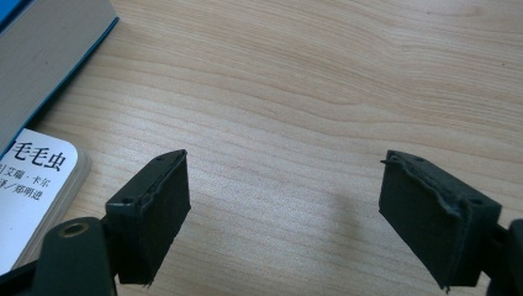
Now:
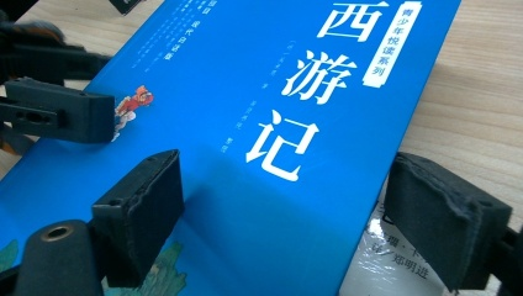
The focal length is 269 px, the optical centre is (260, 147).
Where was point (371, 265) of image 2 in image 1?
out of view
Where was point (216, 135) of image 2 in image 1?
out of view
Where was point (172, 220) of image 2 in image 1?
on the gripper
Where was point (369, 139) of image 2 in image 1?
out of view
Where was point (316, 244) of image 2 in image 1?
out of view
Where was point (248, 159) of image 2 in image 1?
out of view
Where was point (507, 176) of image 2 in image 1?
[144, 111]
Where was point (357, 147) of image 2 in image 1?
out of view
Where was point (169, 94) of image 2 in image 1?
out of view
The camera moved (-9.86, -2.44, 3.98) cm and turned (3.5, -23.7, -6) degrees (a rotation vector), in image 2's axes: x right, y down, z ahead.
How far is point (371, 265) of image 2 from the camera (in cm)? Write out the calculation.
In image 1: out of view, so can't triangulate
Estimated depth: about 9.9 cm
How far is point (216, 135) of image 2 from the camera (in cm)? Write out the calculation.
In image 1: out of view, so can't triangulate
Estimated depth: about 9.7 cm
